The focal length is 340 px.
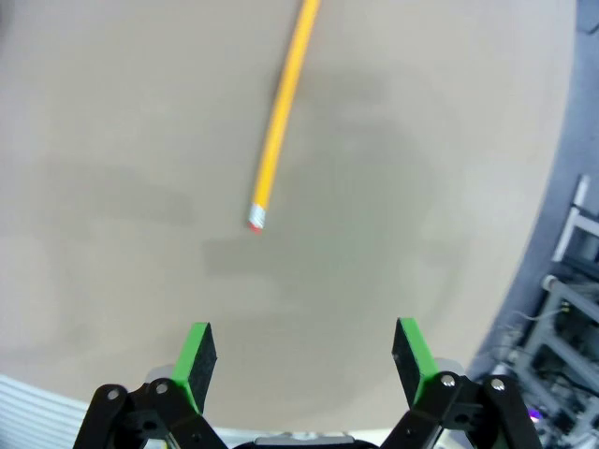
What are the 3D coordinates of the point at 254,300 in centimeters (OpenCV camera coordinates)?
(-3.5, 5.1, 25.2)

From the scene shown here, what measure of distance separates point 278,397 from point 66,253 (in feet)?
0.733

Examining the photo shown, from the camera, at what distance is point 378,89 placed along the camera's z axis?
21.1 cm

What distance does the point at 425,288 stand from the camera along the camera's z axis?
0.276m

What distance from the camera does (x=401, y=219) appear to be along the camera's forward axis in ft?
0.813

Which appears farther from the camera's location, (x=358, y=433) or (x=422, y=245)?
(x=358, y=433)

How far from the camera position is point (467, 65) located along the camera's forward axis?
8.38 inches

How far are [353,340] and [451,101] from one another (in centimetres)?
21.1

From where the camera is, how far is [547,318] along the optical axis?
1.545m

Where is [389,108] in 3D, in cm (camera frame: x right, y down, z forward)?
(6.1, -8.5, 21.7)

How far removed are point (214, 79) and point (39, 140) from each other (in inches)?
5.21

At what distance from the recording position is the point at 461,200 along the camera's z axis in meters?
0.252

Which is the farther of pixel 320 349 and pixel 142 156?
pixel 320 349

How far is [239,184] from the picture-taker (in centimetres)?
21.9

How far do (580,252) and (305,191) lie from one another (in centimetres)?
217.4

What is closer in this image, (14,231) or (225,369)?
(14,231)

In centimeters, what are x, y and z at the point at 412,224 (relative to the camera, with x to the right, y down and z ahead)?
(8.6, -0.7, 25.1)

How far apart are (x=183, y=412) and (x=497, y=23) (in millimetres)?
317

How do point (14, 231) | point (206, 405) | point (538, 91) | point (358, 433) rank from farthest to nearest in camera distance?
point (358, 433)
point (206, 405)
point (538, 91)
point (14, 231)

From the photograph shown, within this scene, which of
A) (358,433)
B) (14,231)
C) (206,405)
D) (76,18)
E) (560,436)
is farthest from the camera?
(560,436)

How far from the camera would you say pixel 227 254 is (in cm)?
23.5

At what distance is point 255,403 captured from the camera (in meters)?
0.294

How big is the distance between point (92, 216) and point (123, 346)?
0.115 metres
